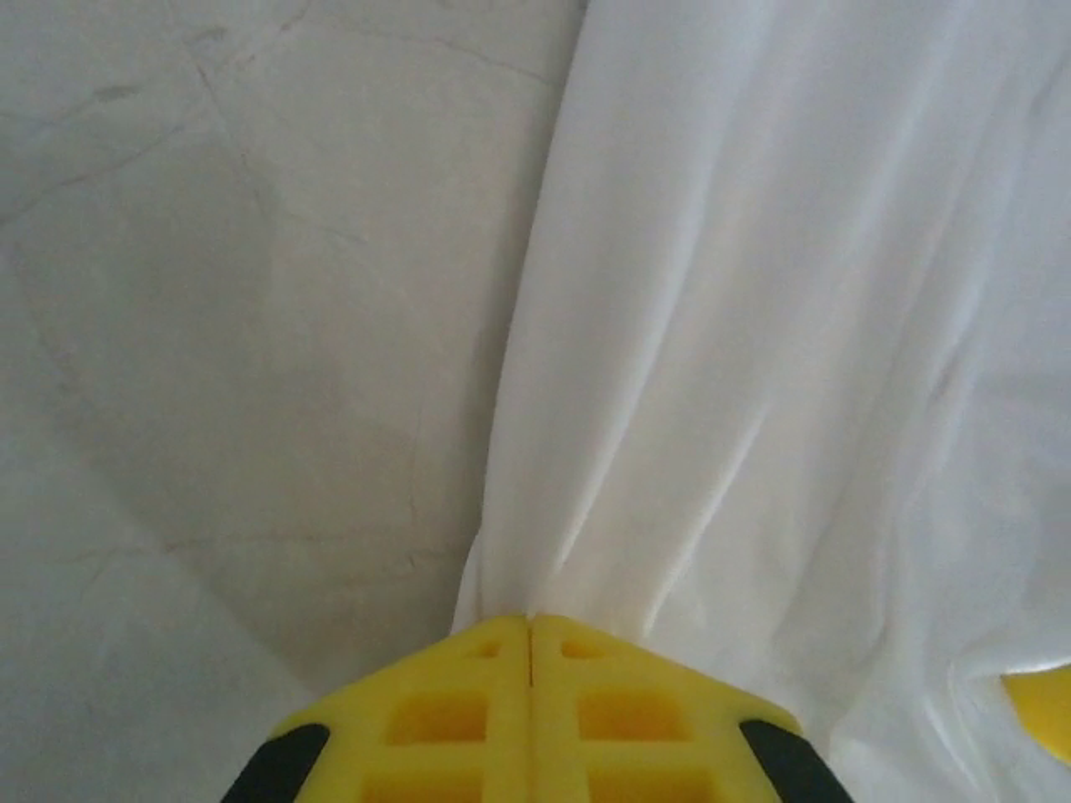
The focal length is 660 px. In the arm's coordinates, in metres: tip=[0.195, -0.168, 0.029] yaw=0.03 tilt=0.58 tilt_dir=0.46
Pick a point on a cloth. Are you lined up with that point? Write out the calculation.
Cloth: pixel (787, 335)
Where the gripper would land: (500, 622)
Gap right in the image: about 0.062 m
Gap up in the image: about 0.040 m
Image right, in the arm's axes = (cos(yaw), sin(yaw)) = (cos(0.03), sin(0.03)) = (1.000, 0.030)
Image up, in the arm's axes = (-sin(yaw), cos(yaw)) = (-0.030, 1.000)
Move = gap right * image right + gap up * image up = 0.062 * (1.000, 0.030) + 0.040 * (-0.030, 1.000) = (0.061, 0.042) m
New position = tip + move = (0.195, -0.168) + (0.061, 0.042) = (0.256, -0.126) m
Distance to move = sqrt(0.061^2 + 0.042^2) = 0.074 m
Lined up (within 0.02 m)? 0.074 >= 0.02, so no
